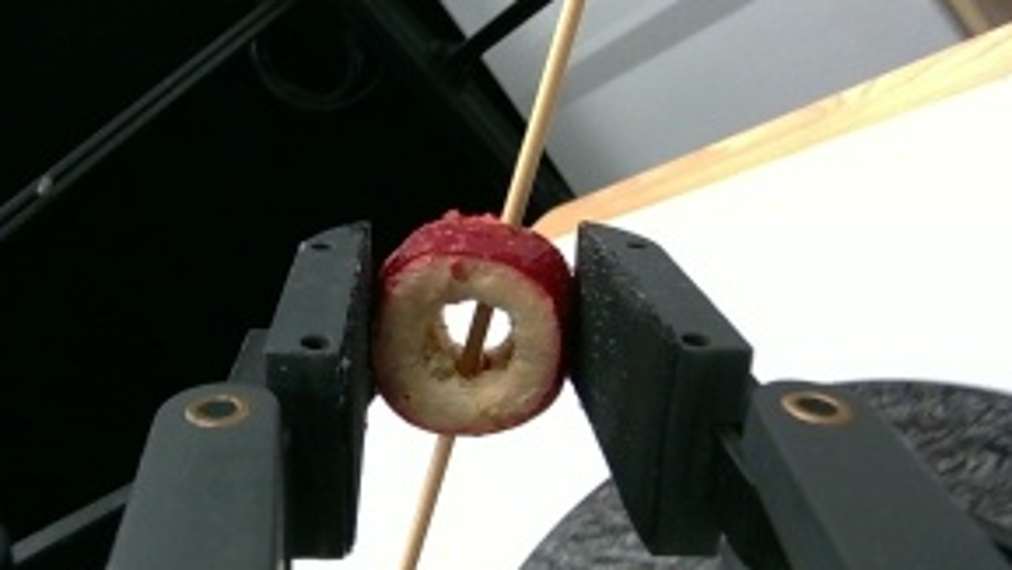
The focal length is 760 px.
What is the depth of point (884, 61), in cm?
143.8
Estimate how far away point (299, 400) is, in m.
0.07
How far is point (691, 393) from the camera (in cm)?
7.4
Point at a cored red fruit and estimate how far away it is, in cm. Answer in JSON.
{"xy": [470, 260], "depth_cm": 10.6}
